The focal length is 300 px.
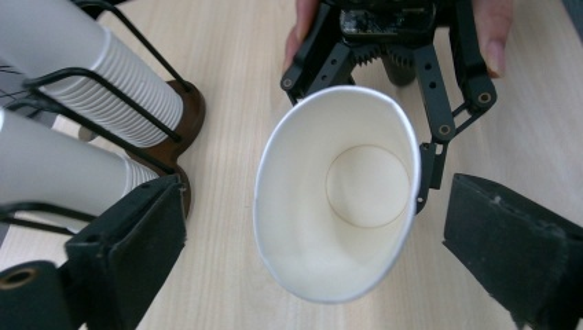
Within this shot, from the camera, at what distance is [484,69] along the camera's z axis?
0.139m

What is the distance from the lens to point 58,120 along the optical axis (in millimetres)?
422

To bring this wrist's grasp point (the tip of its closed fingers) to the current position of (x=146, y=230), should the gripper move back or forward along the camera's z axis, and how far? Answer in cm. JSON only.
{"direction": "back", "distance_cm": 4.3}

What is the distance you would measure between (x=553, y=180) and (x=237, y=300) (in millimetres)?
243

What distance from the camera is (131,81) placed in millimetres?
260

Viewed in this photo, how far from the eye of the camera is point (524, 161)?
0.211 meters

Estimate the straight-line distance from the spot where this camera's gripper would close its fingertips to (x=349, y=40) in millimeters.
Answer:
96

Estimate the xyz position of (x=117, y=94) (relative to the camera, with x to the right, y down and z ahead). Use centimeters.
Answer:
(-13.9, -5.7, 23.7)

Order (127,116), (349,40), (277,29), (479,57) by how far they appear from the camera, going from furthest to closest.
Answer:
1. (277,29)
2. (127,116)
3. (349,40)
4. (479,57)

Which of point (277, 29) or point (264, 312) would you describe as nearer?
point (264, 312)

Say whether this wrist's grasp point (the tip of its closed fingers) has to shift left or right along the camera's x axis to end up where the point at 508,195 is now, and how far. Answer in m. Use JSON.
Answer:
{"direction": "right", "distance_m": 0.045}

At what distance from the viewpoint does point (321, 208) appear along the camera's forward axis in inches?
5.90

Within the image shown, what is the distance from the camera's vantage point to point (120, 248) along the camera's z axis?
0.198ft

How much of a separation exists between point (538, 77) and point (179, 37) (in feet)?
1.302

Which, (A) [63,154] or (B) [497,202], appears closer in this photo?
(B) [497,202]

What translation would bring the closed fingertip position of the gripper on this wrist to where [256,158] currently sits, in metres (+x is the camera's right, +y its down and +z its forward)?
(-0.043, -0.014, 0.170)

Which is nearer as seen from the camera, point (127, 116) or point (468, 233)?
point (468, 233)

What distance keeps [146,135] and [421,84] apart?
260 mm

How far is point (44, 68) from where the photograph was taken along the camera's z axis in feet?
0.711

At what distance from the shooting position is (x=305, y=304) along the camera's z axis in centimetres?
21.8

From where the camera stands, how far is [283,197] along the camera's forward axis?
13.7cm

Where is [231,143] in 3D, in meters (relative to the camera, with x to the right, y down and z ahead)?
(-0.060, -0.022, 0.300)

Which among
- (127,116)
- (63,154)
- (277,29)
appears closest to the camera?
(63,154)

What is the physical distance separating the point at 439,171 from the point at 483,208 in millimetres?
75

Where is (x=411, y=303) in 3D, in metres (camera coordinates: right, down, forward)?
(0.080, 0.092, 0.198)

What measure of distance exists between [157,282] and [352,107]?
0.092 metres

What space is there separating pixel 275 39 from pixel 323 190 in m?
0.247
